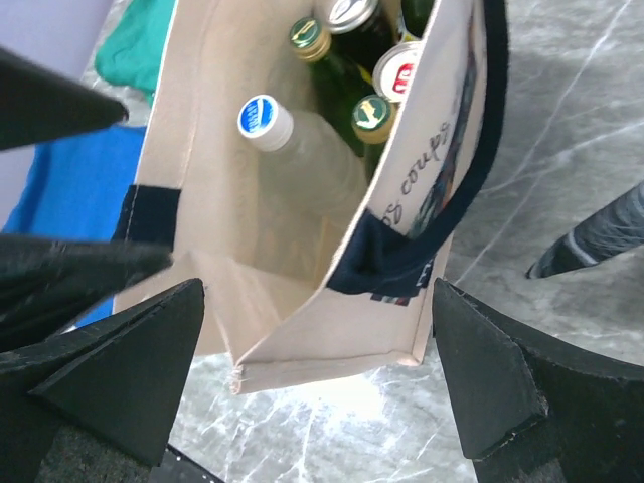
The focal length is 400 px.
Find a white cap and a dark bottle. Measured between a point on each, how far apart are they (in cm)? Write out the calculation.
White cap: at (265, 121), depth ~ 24.5 cm
Dark bottle: at (340, 86), depth ~ 32.1 cm
Difference across the image ~ 7.1 cm
Depth difference = 32.1 - 24.5 = 7.6 cm
Distance = sqrt(difference across the image**2 + depth difference**2) = sqrt(7.1**2 + 7.6**2) = 10.4 cm
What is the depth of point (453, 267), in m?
0.388
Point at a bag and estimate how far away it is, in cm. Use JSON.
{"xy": [312, 302], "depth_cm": 17.5}
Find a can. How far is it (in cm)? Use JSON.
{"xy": [394, 69], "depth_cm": 30.5}
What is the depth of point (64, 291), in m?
0.137
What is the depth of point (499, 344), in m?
0.088
